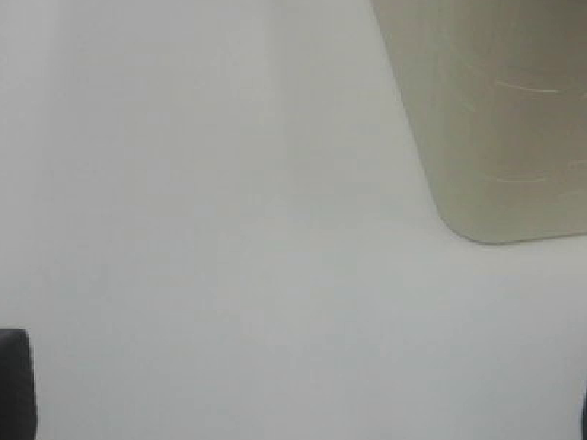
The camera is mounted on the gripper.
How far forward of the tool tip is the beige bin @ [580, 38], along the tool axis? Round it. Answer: 0.19 metres along the approach axis.
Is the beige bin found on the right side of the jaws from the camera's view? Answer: yes
